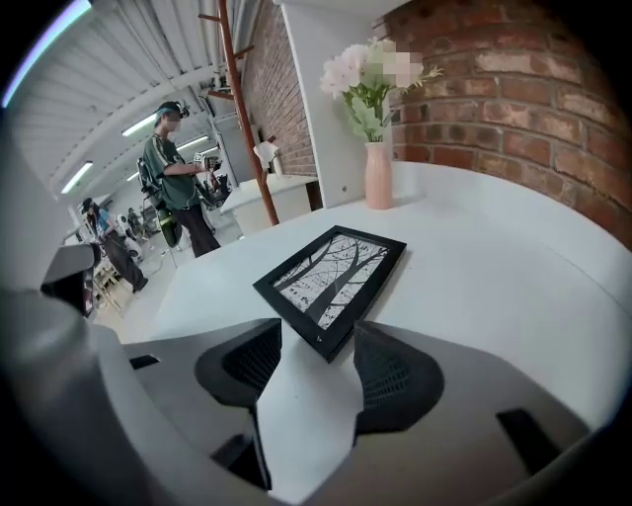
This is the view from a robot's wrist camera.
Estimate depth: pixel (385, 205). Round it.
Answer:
I'd estimate 0.29 metres.
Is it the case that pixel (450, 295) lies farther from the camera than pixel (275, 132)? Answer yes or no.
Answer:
no
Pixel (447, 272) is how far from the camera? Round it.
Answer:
The depth is 0.14 metres.
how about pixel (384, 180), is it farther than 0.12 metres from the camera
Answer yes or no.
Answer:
yes
